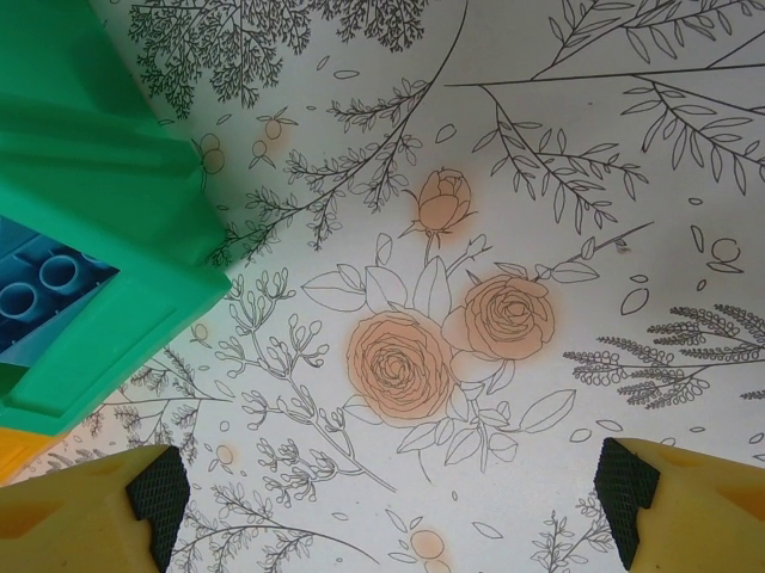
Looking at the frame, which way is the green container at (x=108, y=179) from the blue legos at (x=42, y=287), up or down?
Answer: Up
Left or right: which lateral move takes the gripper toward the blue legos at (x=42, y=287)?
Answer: Left
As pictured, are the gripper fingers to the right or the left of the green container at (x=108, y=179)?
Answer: Right
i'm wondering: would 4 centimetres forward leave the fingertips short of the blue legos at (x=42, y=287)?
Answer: Yes
